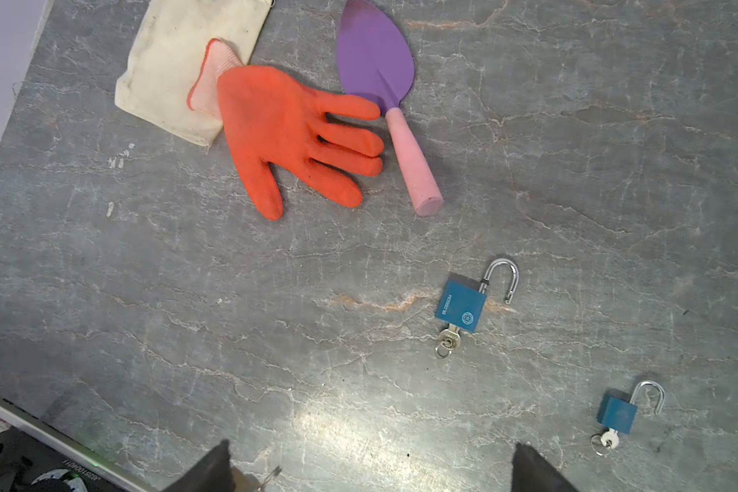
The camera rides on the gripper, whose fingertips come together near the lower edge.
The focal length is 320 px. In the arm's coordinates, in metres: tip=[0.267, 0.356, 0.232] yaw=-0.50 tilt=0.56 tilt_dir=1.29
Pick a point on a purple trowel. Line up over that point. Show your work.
Purple trowel: pixel (374, 55)
Where the gripper would land: (398, 354)
Error right in the picture ~ -0.021 m
Error up in the picture ~ 0.272 m
Picture right, in the arm's axes = (cos(yaw), sin(yaw)) = (cos(-0.50), sin(-0.50)) = (0.878, -0.479)
Picture up, in the arm's axes = (-sin(yaw), cos(yaw)) = (0.479, 0.878)
Move = error right * picture right + error up * picture up = -0.021 * (0.878, -0.479) + 0.272 * (0.479, 0.878) = (0.112, 0.249) m
Target = tip + move = (0.267, 0.356) + (0.112, 0.249) = (0.379, 0.605) m
Length of the move = sqrt(0.112**2 + 0.249**2) = 0.273 m
Lined up before moving (within 0.02 m)? 0.273 >= 0.02, so no
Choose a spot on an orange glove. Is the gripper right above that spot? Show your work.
Orange glove: pixel (275, 119)
Where the gripper would land: (398, 354)
Error right in the picture ~ -0.117 m
Error up in the picture ~ 0.212 m
Picture right, in the arm's axes = (cos(yaw), sin(yaw)) = (cos(-0.50), sin(-0.50)) = (0.878, -0.479)
Picture up, in the arm's axes = (-sin(yaw), cos(yaw)) = (0.479, 0.878)
Move = error right * picture right + error up * picture up = -0.117 * (0.878, -0.479) + 0.212 * (0.479, 0.878) = (-0.001, 0.242) m
Target = tip + move = (0.267, 0.356) + (-0.001, 0.242) = (0.266, 0.598) m
Length of the move = sqrt((-0.001)**2 + 0.242**2) = 0.242 m
Lined up (within 0.02 m)? 0.242 >= 0.02, so no
